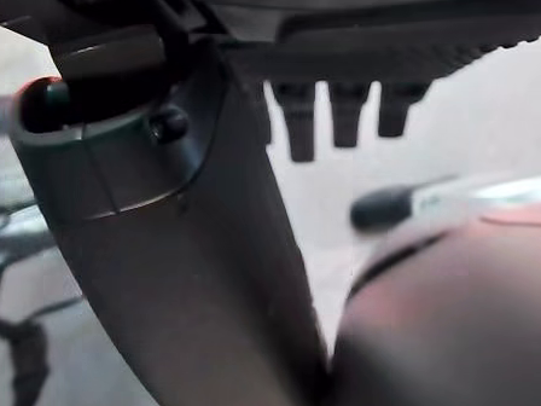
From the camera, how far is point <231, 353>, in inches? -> ~3.0 in
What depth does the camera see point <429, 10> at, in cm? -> ~5.2 cm
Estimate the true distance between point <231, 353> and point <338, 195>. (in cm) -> ~50.6 cm
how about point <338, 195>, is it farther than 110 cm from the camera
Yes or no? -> no
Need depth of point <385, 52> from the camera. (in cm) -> ~6.7 cm
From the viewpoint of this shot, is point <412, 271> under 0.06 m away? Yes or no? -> no
